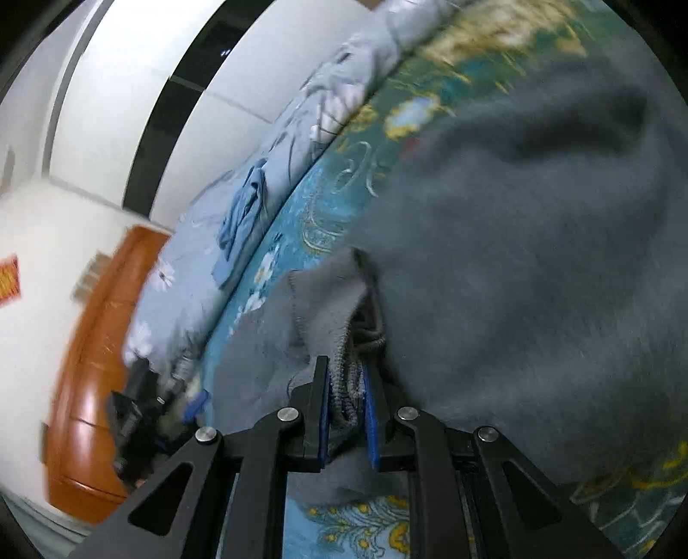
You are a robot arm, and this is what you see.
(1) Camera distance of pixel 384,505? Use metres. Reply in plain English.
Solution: Maybe 0.115m.
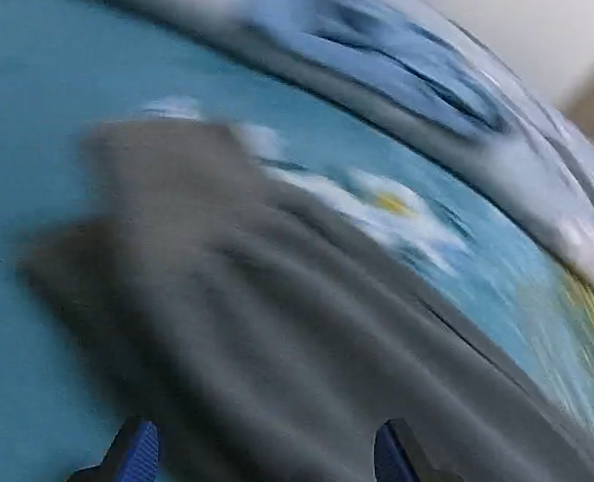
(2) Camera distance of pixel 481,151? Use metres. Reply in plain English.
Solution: Maybe 0.424m.
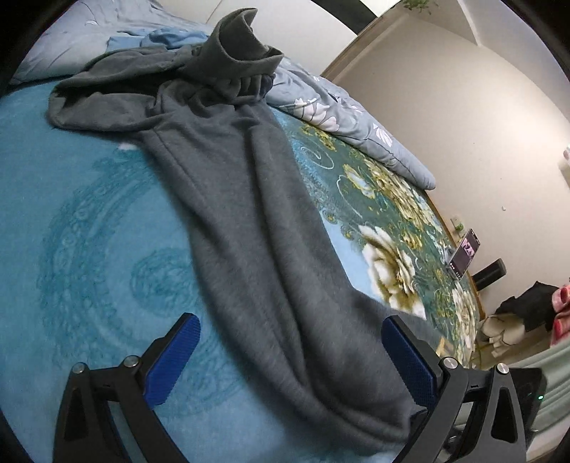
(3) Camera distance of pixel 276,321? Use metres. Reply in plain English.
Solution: Maybe 0.135m.
